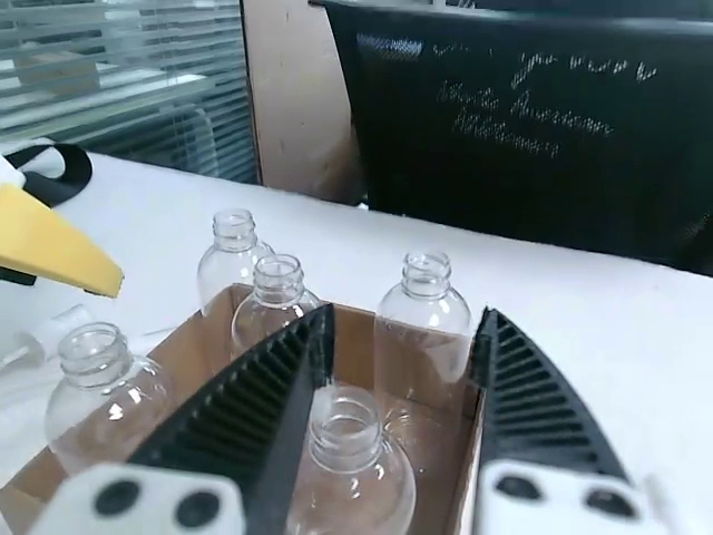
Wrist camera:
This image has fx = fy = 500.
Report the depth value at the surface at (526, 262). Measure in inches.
Approximately 18.4 in.
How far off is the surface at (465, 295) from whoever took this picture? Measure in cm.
Approximately 41.1 cm.
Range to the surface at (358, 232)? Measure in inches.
Approximately 20.1 in.
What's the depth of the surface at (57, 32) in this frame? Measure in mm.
Approximately 813 mm.
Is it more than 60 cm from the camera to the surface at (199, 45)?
Yep.
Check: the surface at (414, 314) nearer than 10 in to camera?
Yep.
